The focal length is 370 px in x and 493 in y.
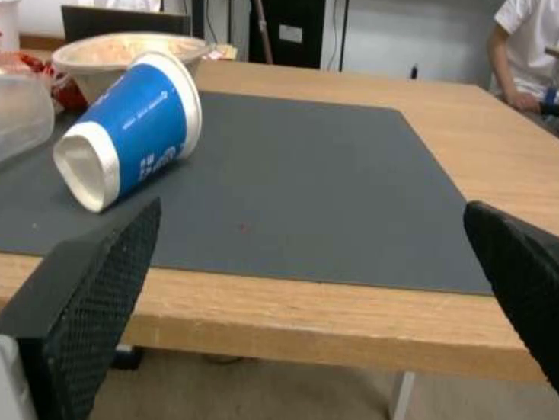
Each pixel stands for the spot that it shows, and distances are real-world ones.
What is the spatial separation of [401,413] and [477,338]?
3.090 ft

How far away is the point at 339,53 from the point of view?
2.761m

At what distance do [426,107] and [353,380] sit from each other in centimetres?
78.8

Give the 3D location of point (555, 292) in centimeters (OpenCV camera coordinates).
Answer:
(6.3, 1.4, 8.4)

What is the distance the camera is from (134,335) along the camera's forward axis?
0.728 ft

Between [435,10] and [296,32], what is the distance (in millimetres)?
1028

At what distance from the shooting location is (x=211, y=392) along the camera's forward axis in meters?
1.094

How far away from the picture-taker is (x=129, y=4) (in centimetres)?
71.5

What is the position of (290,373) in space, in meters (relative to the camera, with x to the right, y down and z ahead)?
(0.035, 0.386, 1.172)

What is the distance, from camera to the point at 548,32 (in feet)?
5.140

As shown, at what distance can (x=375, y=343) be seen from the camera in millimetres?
214

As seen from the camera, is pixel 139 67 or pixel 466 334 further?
pixel 139 67

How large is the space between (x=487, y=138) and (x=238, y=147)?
33.2 cm

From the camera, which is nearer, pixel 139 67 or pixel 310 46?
pixel 139 67

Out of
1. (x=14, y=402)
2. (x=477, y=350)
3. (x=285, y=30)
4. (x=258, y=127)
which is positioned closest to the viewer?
(x=14, y=402)

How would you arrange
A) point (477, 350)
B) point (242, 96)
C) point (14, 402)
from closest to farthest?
point (14, 402) < point (477, 350) < point (242, 96)

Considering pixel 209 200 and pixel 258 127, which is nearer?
pixel 209 200

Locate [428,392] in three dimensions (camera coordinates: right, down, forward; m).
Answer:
(0.461, 0.423, 1.153)

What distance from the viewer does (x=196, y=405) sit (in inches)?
41.75

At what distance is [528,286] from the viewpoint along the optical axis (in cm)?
9.3

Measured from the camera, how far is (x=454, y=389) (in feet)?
3.843

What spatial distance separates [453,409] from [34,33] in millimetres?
1314

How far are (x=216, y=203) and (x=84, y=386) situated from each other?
0.253m
